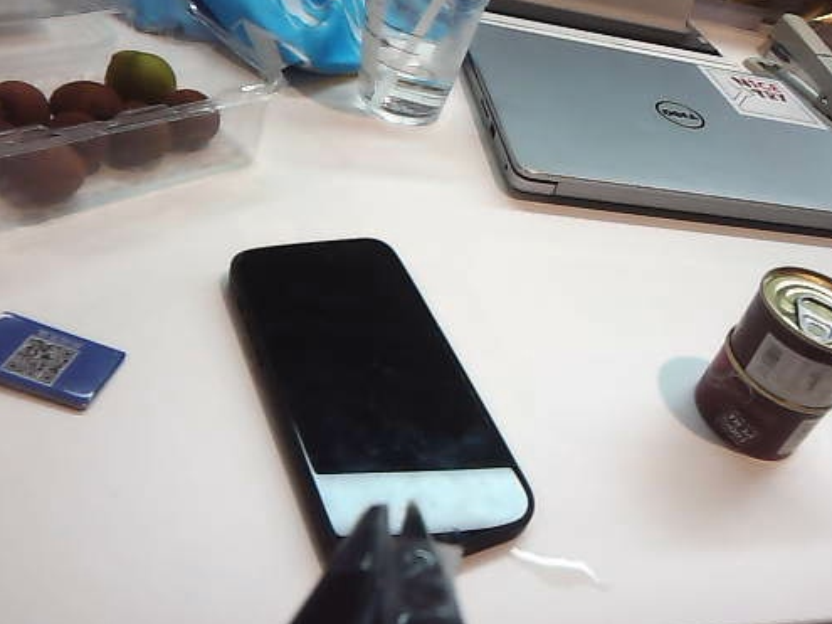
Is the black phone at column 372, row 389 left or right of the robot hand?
Left.
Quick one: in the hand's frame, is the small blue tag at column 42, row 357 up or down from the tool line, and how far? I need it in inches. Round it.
Down 4 inches.
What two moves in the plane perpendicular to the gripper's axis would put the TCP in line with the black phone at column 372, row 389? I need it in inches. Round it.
Left 1 inch and down 5 inches.
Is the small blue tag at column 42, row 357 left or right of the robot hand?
Left.
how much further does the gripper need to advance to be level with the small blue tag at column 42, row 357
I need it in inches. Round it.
Approximately 6 inches.
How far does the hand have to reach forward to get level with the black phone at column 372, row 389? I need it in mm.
Approximately 177 millimeters.
